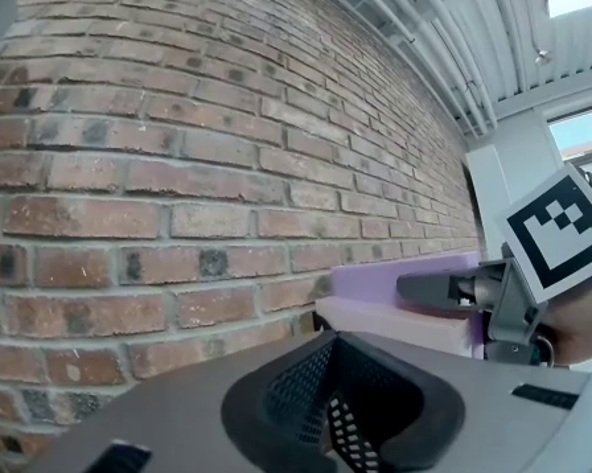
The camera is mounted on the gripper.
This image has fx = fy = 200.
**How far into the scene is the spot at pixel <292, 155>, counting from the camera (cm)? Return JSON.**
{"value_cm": 37.9}

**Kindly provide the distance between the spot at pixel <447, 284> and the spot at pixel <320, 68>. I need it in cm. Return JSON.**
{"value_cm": 64.3}

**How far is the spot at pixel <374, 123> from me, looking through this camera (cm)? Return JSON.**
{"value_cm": 57.6}

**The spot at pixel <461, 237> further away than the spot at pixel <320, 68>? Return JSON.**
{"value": true}

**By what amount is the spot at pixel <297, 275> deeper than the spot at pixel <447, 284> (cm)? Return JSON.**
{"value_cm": 21.1}

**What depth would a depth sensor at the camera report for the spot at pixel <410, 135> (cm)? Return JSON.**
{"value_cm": 74.2}

